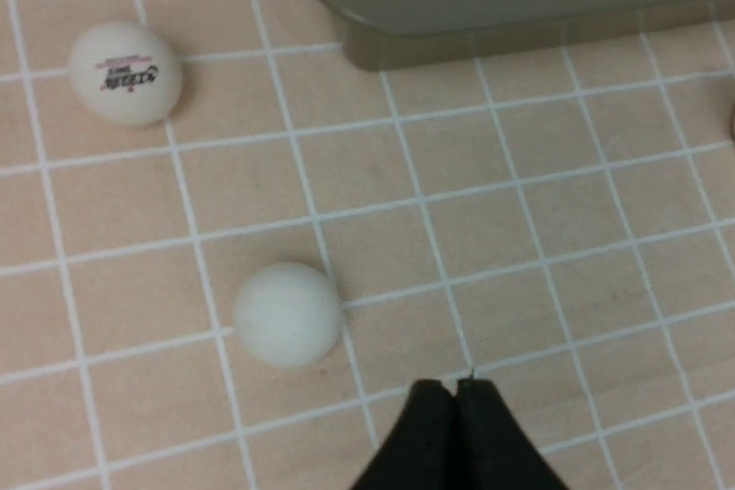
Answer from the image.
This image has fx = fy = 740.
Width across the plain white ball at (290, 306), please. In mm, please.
38 millimeters
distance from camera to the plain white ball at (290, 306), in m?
0.262 meters
